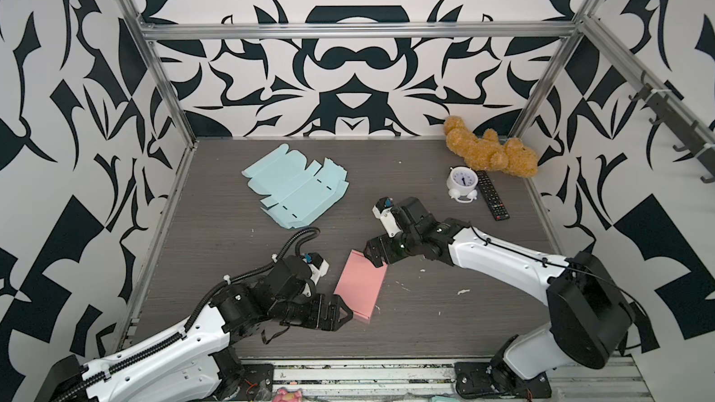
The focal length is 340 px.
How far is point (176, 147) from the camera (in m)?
1.241
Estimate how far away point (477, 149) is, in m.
1.086
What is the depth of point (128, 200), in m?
0.928
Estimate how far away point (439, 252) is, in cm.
63.3
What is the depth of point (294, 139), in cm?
127.8
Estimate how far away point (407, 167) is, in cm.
114.7
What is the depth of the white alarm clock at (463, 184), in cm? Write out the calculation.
Physical size ≈ 12.4 cm
Edge pixels: (463, 165), (463, 202)
Size in pixels = 202 − 165 = 37 px
Depth = focal length × physical size / size in pixels = 340 × 12.4 / 37 = 113.9 cm
